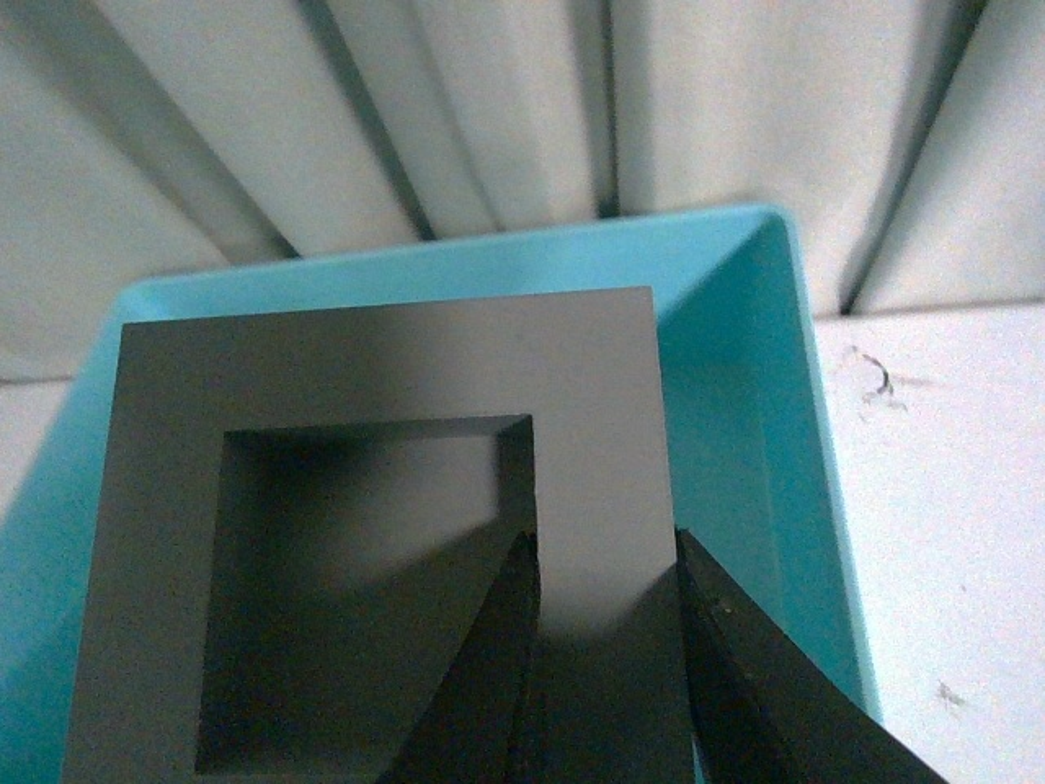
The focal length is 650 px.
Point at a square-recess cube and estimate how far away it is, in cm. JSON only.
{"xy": [329, 474], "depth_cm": 11.0}
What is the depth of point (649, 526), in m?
0.089
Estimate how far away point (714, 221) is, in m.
0.256
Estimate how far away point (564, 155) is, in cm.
25.2
